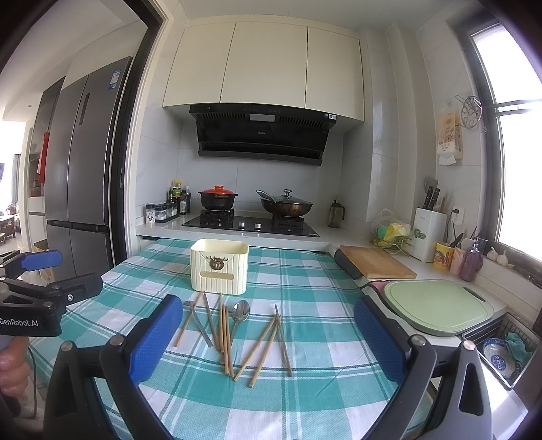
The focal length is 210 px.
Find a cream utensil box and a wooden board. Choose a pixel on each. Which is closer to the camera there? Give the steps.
Cream utensil box: pixel (219, 263), depth ≈ 54.3 cm
Wooden board: pixel (375, 263), depth ≈ 68.1 cm
Comparison: 54.3 < 68.1
Closer: cream utensil box
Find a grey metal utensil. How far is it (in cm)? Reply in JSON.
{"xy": [189, 303], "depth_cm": 49.0}
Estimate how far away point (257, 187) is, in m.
1.515
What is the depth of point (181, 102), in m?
1.003
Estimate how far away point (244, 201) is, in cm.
153.7
